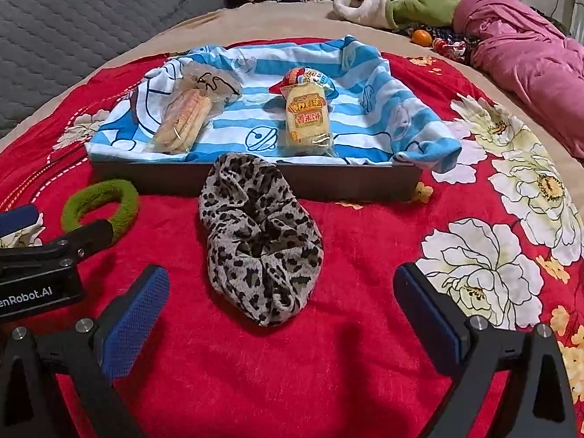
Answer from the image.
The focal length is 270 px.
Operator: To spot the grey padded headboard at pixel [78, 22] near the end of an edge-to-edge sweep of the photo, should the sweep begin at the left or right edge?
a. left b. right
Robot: b
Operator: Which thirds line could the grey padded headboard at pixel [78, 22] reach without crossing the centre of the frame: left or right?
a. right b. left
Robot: b
